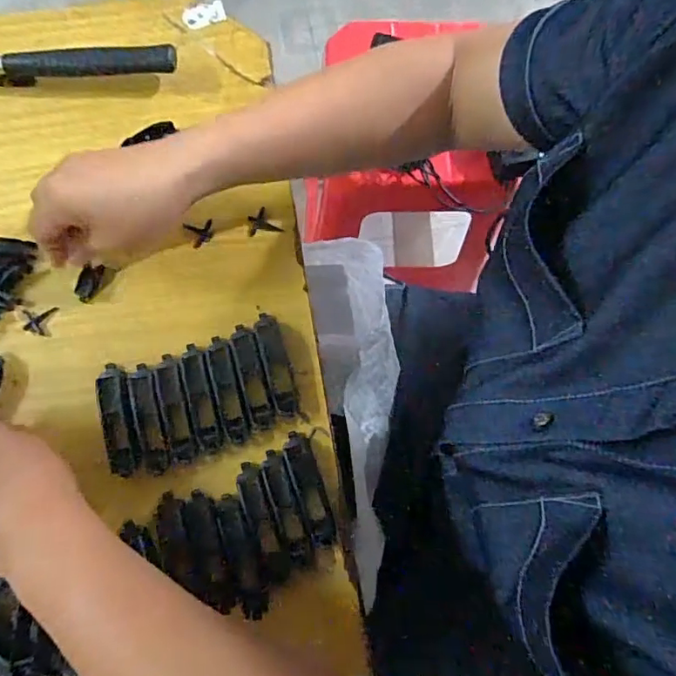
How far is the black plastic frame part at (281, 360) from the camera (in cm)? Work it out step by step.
Opposite edges: (260, 313), (291, 417)
True span ≈ 7.6 cm
Apparent span = sqrt((291 - 260)^2 + (417 - 313)^2) = 109 px
Focal length ≈ 530 px
Depth = focal length * true span / apparent span = 530 * 7.6 / 109 = 37.0 cm
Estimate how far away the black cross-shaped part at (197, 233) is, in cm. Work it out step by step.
Opposite edges: (183, 228), (212, 222)
True span ≈ 2.3 cm
Apparent span = sqrt((212 - 183)^2 + (228 - 222)^2) = 30 px
Depth = focal length * true span / apparent span = 530 * 2.3 / 30 = 40.6 cm
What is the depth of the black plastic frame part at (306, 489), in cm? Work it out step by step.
Opposite edges: (293, 432), (327, 546)
True span ≈ 7.9 cm
Apparent span = sqrt((327 - 293)^2 + (546 - 432)^2) = 119 px
Depth = focal length * true span / apparent span = 530 * 7.9 / 119 = 35.2 cm
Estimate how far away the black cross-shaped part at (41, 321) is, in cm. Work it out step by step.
Opposite edges: (22, 310), (58, 310)
True span ≈ 2.6 cm
Apparent span = 58 - 22 = 36 px
Depth = focal length * true span / apparent span = 530 * 2.6 / 36 = 38.3 cm
